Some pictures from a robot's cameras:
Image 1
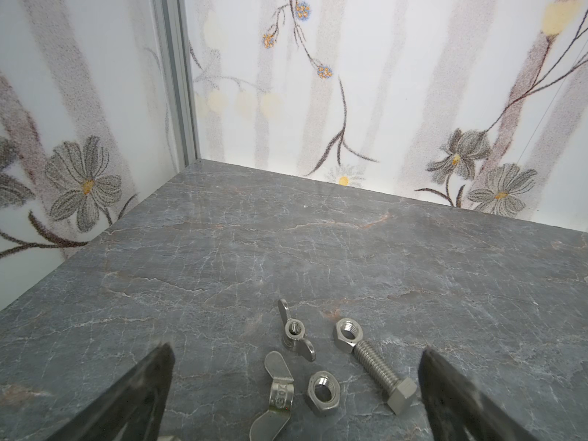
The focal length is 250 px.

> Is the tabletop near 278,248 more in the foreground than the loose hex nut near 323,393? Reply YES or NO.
NO.
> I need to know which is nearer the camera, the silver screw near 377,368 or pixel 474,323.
silver screw near 377,368
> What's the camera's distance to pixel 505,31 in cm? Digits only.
34.4
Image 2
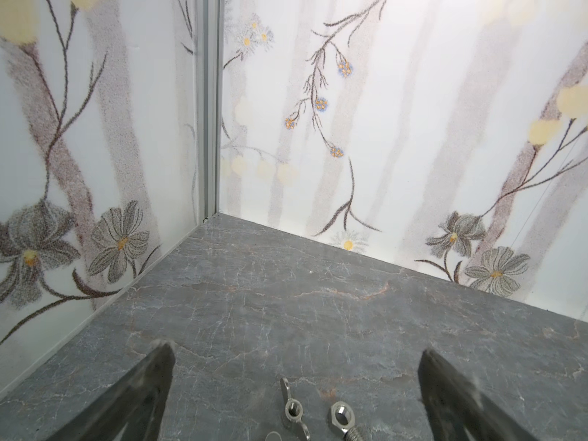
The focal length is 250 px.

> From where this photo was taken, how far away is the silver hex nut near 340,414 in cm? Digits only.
24.8
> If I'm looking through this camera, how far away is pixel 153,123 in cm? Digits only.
36.0
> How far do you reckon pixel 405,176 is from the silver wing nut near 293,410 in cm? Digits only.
38.5
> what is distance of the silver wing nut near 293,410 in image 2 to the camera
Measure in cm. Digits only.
23.8
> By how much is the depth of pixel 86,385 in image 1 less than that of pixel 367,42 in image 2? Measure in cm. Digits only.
20.6
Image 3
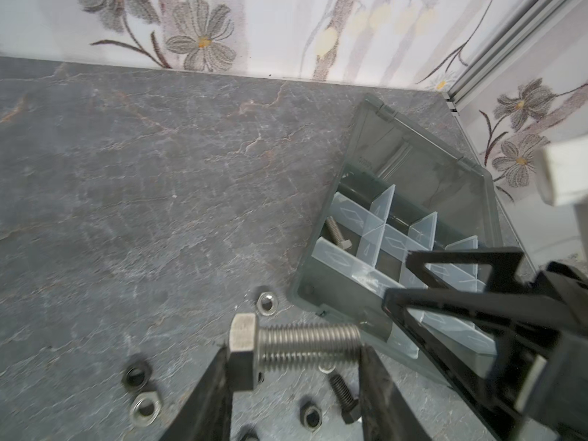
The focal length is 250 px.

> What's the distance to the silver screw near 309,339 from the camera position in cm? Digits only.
9.1
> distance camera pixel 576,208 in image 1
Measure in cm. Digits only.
44.1
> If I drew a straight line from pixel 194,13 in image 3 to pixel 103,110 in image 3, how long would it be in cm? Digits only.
17.6
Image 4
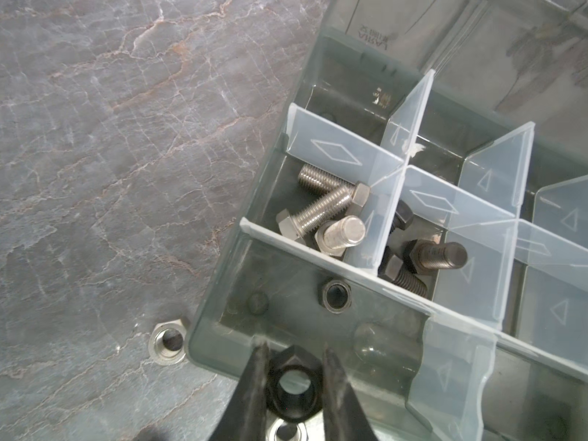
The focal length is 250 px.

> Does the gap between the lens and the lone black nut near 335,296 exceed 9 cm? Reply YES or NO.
YES.
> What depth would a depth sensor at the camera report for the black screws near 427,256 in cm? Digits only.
16.5
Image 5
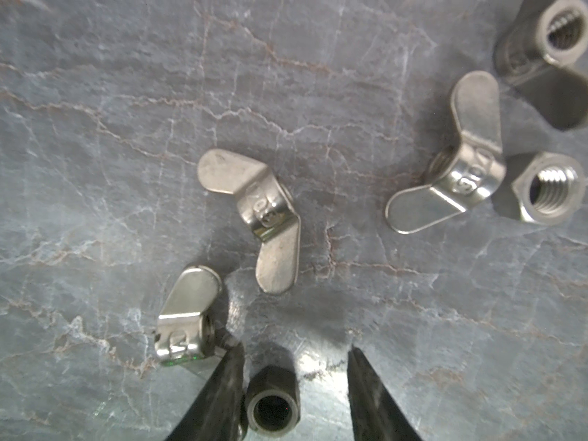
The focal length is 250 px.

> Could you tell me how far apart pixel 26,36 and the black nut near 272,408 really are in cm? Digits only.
16.1
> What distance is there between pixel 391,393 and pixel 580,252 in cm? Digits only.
9.6
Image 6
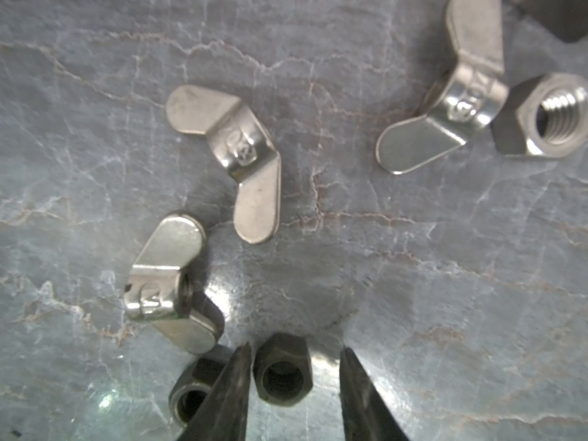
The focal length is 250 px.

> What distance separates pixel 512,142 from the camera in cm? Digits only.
8.2
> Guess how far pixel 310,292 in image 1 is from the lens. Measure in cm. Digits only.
26.1
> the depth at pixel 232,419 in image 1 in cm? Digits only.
16.9
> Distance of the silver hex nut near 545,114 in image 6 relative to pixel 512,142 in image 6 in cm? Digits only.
1.8
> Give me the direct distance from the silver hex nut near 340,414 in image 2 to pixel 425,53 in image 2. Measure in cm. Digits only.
46.5
